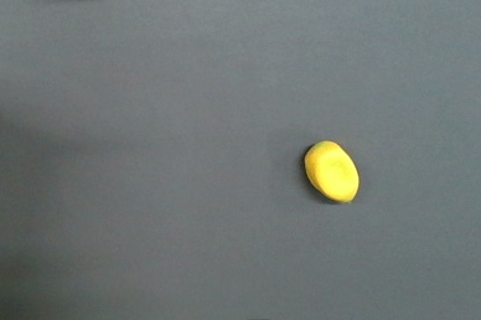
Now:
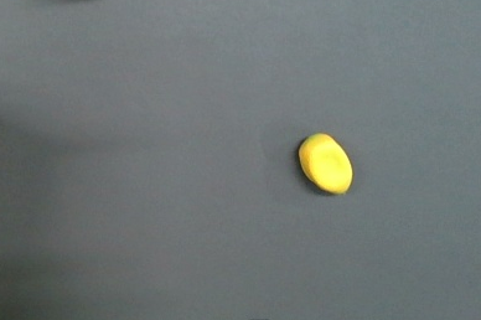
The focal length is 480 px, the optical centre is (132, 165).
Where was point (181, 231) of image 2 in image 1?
[183, 236]
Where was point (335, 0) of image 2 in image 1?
[345, 6]
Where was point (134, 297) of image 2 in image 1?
[133, 303]
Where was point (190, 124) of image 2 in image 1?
[195, 128]
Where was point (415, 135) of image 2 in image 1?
[422, 145]
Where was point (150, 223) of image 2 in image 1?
[152, 228]
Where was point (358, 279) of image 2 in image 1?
[361, 289]
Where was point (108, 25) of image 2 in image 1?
[114, 24]
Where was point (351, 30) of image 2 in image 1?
[361, 36]
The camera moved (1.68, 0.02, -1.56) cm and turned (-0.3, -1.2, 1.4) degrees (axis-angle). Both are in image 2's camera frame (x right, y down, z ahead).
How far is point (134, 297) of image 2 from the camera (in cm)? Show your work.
In image 1: (133, 303)
Lens distortion: small
Corrected for the turn = (133, 303) rotated by (0.3, 1.2, -1.4) degrees = (146, 300)
Disparity in x = 146 - 134 = 12 px
Pixels from centre = 146 - 132 = 14 px
Depth = (focal length * move right - pixels from centre * move ahead) / disparity = (480 * 1.68 - 14 * (-1.56)) / 12 = (806.4 - (-21.84)) / 12 = 828.24 / 12 = 69.0 cm
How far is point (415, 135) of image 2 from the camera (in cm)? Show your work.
In image 1: (422, 145)
Lens distortion: small
Corrected for the turn = (422, 145) rotated by (0.3, 1.2, -1.4) degrees = (435, 135)
Disparity in x = 435 - 415 = 20 px
Pixels from centre = 435 - 132 = 303 px
Depth = (focal length * move right - pixels from centre * move ahead) / disparity = (480 * 1.68 - 303 * (-1.56)) / 20 = (806.4 - (-472.68)) / 20 = 1279.08 / 20 = 64.0 cm
